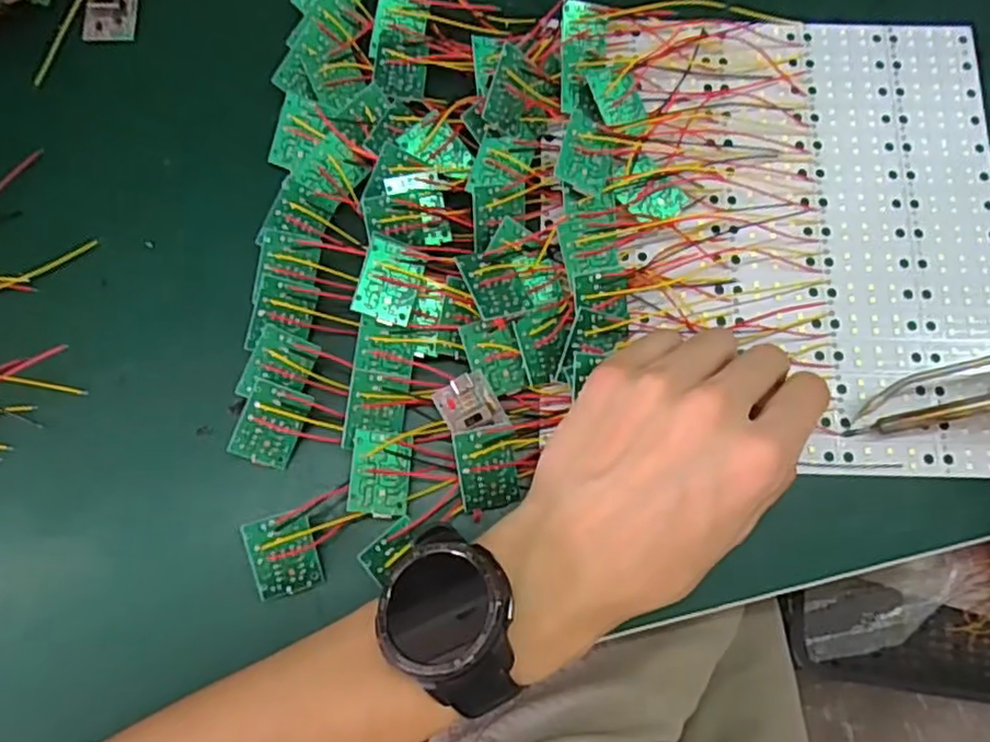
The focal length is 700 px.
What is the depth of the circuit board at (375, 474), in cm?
30.3
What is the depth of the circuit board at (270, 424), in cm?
31.1
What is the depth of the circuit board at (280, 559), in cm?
29.5
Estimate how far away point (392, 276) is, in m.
0.31
